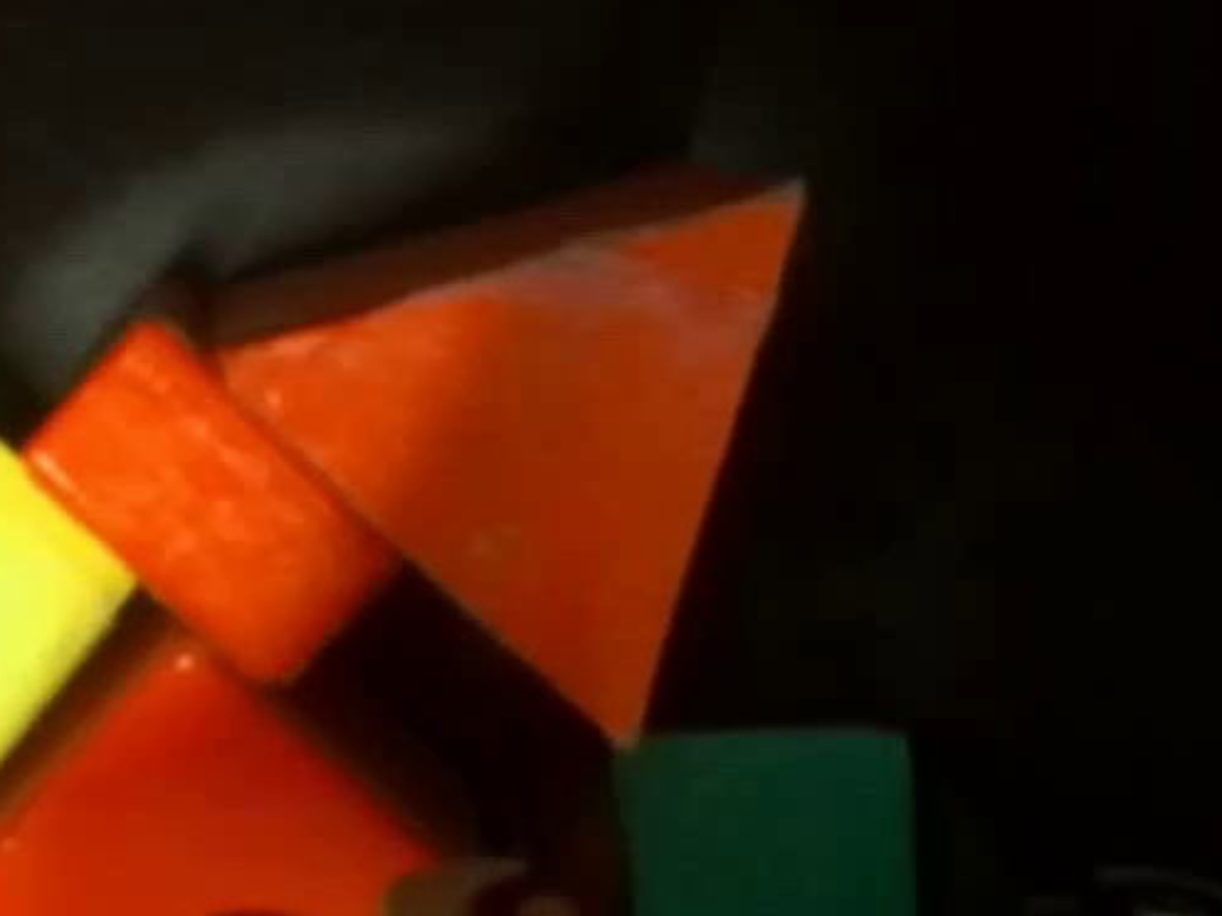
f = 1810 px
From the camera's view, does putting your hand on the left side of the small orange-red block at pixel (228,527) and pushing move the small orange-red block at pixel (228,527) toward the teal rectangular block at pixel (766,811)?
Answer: yes
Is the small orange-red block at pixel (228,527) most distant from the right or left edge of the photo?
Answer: right
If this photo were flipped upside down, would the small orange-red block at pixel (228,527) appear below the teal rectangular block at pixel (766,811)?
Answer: yes
